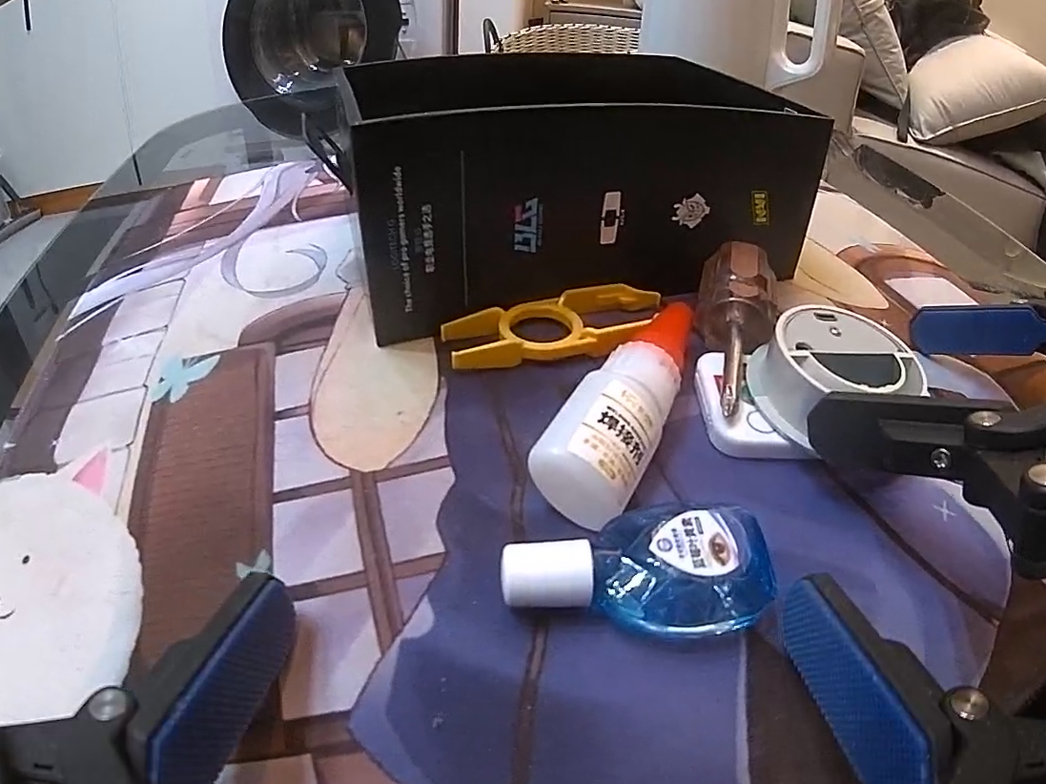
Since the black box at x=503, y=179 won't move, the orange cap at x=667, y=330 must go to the left in the image to meet it.
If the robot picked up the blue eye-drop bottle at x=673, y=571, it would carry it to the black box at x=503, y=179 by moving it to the left in the frame.
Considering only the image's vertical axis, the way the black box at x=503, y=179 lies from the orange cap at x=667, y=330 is up.
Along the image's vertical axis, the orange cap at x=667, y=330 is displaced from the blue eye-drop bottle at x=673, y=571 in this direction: up.
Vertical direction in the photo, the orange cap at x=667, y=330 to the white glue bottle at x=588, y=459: down.
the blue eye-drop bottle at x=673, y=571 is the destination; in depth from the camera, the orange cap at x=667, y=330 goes closer
